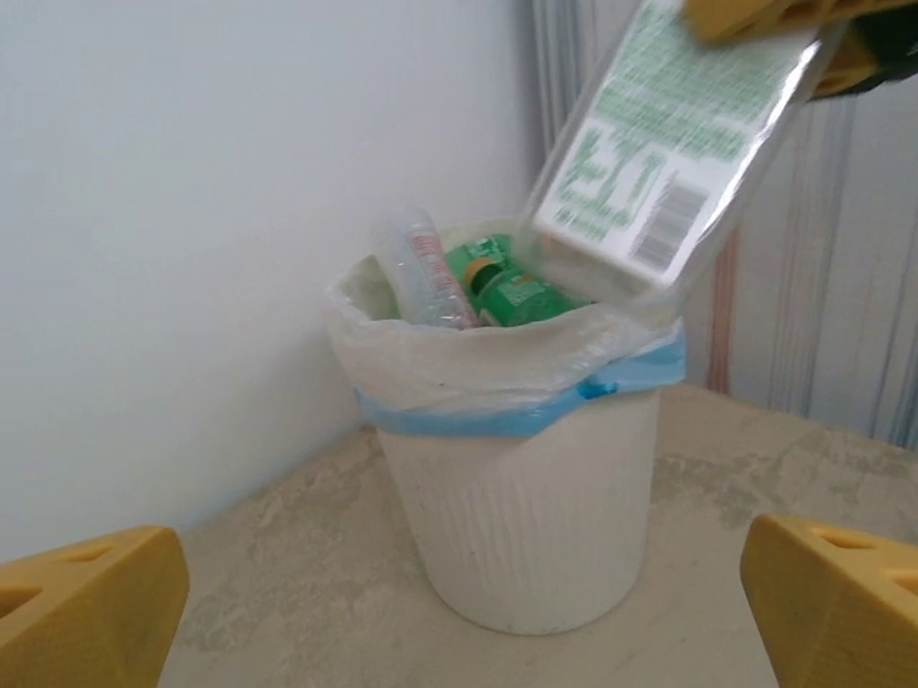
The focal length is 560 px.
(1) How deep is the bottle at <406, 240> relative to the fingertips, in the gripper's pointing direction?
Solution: approximately 345 millimeters
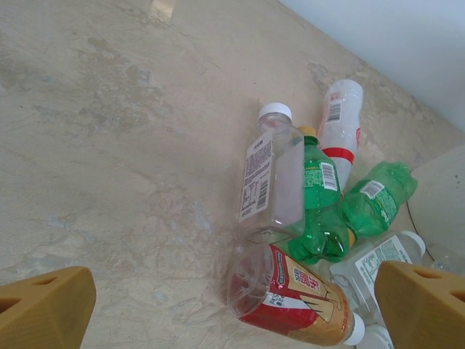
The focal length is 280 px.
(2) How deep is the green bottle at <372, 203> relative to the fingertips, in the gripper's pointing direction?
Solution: approximately 217 millimeters
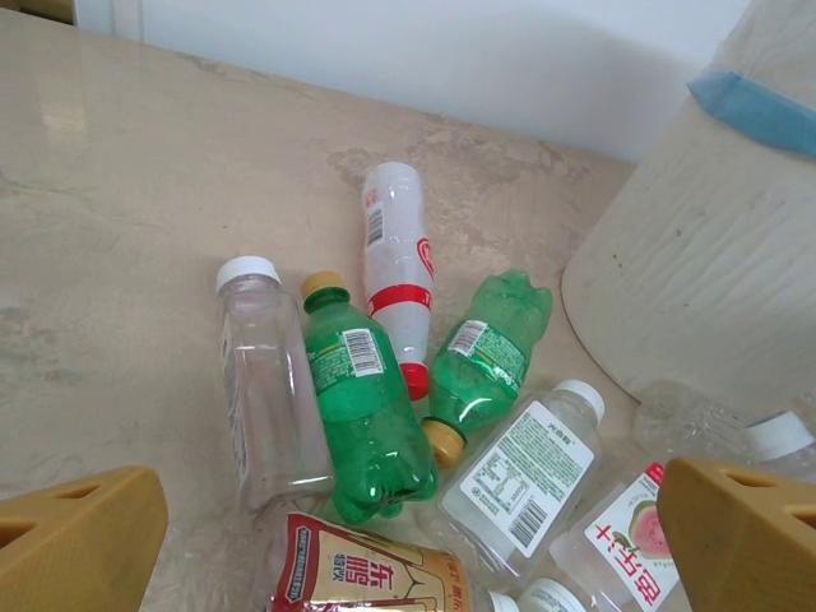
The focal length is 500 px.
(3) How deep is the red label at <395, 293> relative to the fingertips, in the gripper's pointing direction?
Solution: approximately 255 millimeters
